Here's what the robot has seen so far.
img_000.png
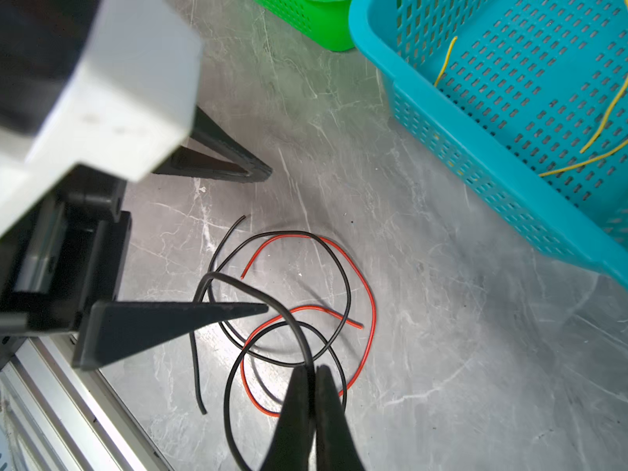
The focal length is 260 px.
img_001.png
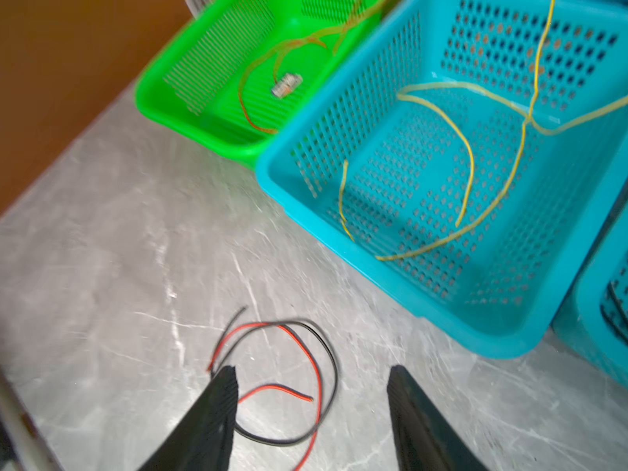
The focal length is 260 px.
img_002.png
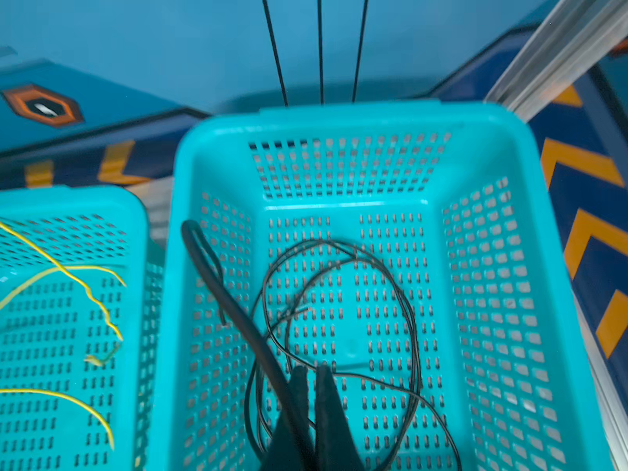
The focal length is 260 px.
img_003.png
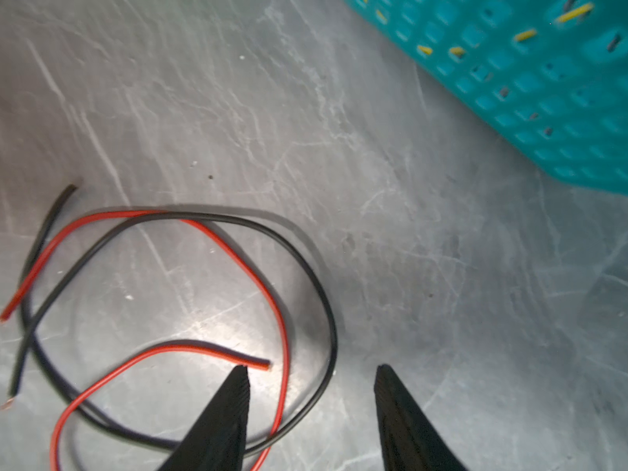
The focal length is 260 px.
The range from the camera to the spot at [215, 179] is 0.13 metres.
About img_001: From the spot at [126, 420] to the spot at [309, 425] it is 0.21 metres.
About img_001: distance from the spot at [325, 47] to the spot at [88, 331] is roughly 0.56 metres
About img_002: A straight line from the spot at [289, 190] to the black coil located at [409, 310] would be 0.17 metres long.
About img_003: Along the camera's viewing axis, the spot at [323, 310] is 0.13 metres out.
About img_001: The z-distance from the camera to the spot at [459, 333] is 0.18 metres.
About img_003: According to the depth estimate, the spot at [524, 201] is 0.13 metres from the camera.
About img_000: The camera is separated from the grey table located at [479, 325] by 0.23 metres.
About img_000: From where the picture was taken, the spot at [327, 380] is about 0.08 metres away.
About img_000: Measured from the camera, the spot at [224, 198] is 0.28 metres away.
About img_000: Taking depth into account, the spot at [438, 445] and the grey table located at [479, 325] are 0.10 metres apart.
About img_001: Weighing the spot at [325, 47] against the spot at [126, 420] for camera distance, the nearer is the spot at [126, 420].
